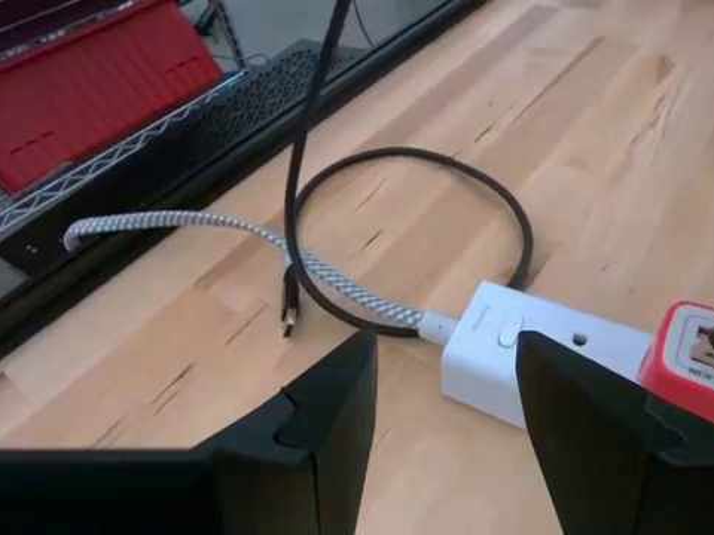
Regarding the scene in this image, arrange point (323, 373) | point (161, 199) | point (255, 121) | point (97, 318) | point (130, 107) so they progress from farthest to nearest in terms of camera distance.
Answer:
1. point (130, 107)
2. point (255, 121)
3. point (161, 199)
4. point (97, 318)
5. point (323, 373)

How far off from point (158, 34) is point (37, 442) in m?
1.141

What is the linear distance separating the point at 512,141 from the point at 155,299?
0.870 ft

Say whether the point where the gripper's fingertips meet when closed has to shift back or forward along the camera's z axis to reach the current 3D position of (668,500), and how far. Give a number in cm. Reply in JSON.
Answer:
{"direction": "back", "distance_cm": 5.6}

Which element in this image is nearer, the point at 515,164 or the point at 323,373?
the point at 323,373

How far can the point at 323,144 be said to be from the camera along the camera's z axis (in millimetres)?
387

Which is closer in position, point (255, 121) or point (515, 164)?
point (515, 164)

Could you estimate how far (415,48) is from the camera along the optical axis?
46.1cm

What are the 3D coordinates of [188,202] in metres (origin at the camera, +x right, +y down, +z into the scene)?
(-0.117, -0.045, 0.353)

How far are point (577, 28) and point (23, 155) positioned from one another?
42.48 inches

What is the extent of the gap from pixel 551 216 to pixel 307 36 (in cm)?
232.4

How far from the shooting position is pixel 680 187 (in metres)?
0.286

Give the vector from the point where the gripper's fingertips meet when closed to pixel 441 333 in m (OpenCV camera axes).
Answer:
(0.018, 0.011, 0.114)

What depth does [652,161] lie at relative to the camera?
0.306m

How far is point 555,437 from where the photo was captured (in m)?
0.082

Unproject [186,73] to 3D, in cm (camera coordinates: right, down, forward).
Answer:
(-40.3, -46.4, 119.7)

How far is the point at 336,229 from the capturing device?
1.048 feet

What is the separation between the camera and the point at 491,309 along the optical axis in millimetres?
207

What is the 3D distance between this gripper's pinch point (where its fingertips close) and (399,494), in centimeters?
12.1

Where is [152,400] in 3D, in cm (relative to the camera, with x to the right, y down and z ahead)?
(-10.5, 6.9, 25.9)

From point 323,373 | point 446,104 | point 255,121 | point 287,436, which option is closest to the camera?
point 287,436

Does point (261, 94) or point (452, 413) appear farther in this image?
point (261, 94)

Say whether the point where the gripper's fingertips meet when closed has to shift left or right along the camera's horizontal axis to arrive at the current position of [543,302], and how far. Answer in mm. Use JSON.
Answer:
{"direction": "right", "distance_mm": 60}

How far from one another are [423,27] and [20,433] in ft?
1.458

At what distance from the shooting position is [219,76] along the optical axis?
1.236 m

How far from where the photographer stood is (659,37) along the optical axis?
40.7 centimetres

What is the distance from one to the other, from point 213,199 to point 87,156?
0.913 m
